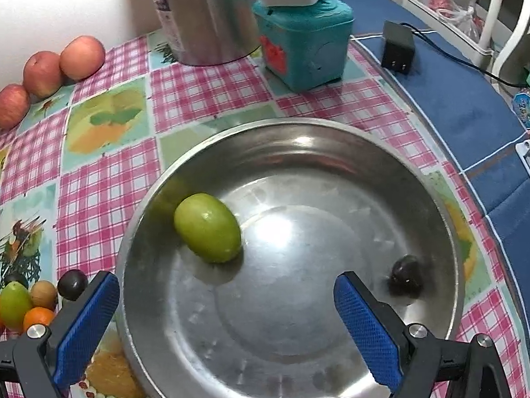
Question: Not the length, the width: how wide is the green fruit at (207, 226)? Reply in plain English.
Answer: My estimate is 5.1 cm.

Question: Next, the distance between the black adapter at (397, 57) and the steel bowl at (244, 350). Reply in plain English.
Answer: About 33.2 cm.

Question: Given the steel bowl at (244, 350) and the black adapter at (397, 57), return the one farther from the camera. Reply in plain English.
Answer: The black adapter is further away.

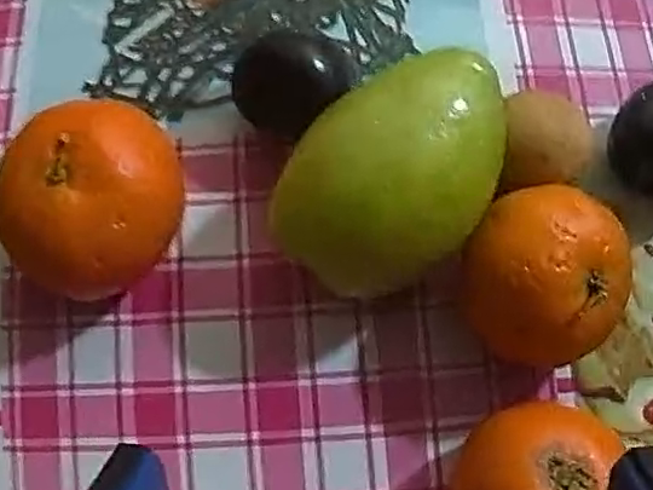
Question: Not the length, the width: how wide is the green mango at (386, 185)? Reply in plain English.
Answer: My estimate is 3.6 cm.

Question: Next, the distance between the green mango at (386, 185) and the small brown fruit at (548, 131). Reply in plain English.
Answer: About 4.4 cm.

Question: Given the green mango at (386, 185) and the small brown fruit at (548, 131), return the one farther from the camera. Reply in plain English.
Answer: The small brown fruit is further away.

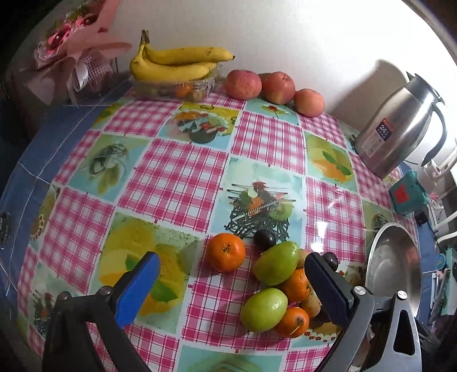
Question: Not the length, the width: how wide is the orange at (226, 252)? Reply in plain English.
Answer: My estimate is 3.8 cm.

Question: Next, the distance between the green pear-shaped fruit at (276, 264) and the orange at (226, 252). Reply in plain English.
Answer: About 5.1 cm.

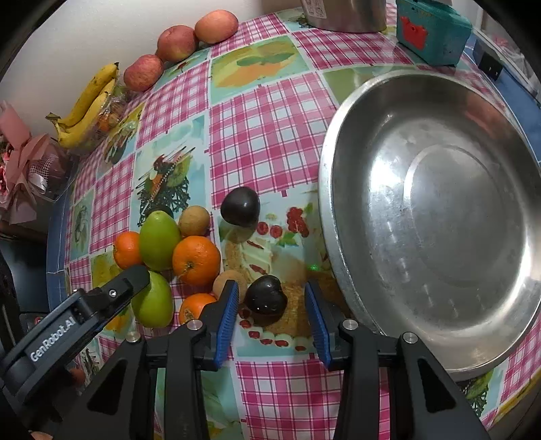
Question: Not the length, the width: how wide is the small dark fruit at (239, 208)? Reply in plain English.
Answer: My estimate is 2.7 cm.

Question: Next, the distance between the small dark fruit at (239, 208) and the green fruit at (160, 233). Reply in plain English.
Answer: About 6.3 cm.

